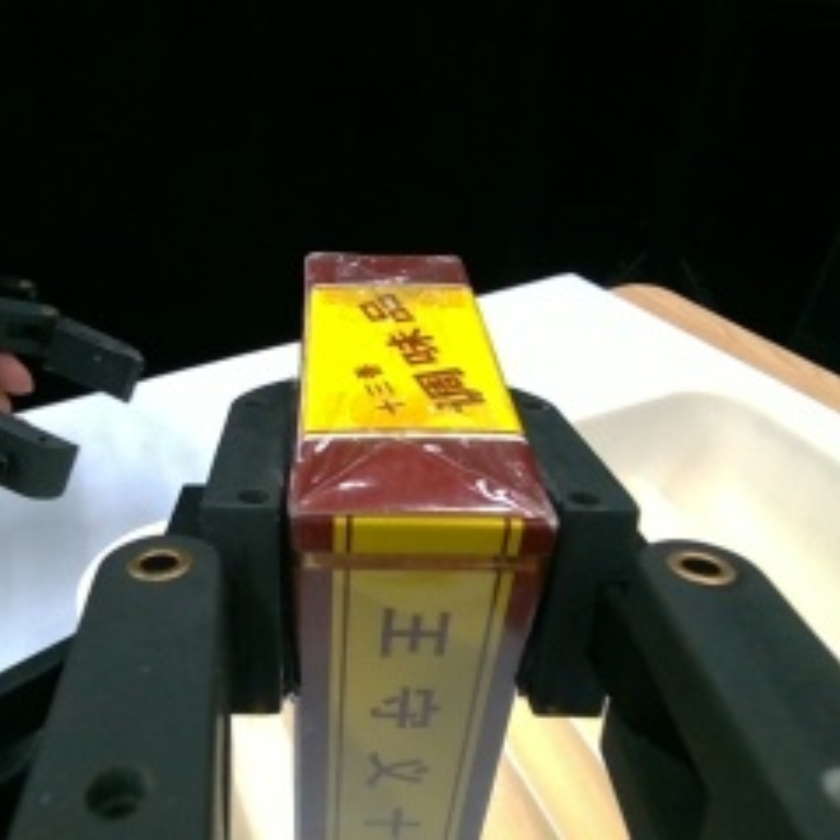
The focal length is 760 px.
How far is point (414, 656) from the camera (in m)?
0.084
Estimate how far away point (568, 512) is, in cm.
7.7
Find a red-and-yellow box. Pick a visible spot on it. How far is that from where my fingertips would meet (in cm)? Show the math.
Where the fingertips would meet: pixel (380, 463), depth ≈ 11.2 cm
Red-and-yellow box: pixel (421, 512), depth ≈ 7.5 cm
Ahead = object depth - fingertip depth = 7.5 - 11.2 = -3.7 cm
Right of the fingertips ≈ 0.1 cm
Down from the fingertips ≈ 0.3 cm
Straight-line distance = √(ahead² + right² + down²) = √((-3.7)² + 0.1² + 0.3²) = 3.7 cm
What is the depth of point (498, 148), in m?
1.185
